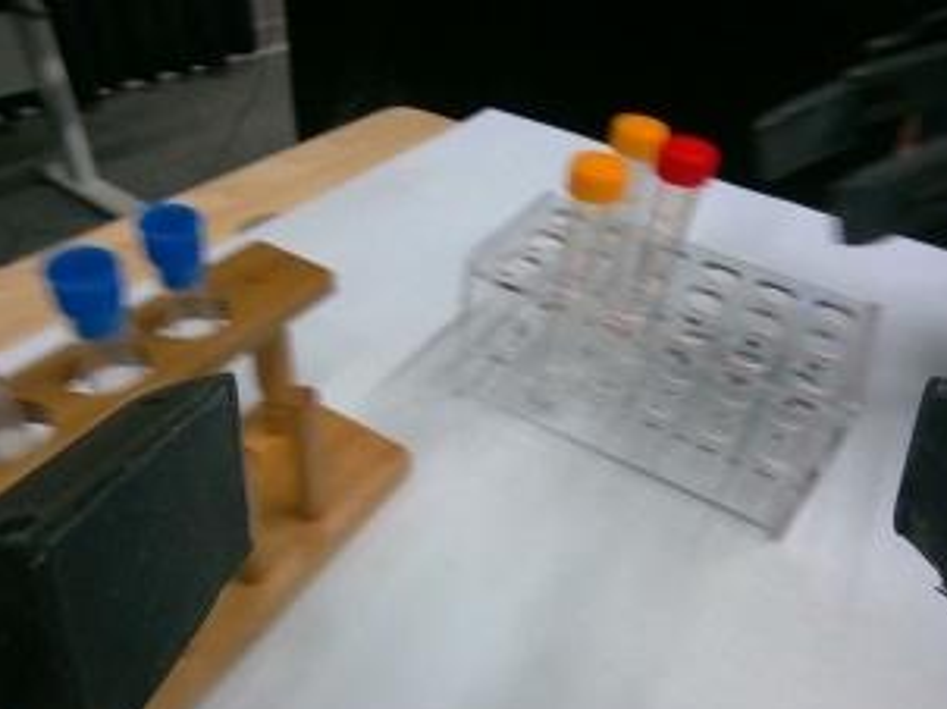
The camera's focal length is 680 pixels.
What is the longest measurement of the blue cap at 86,265 (inches)? Return JSON.

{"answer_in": 0.8}

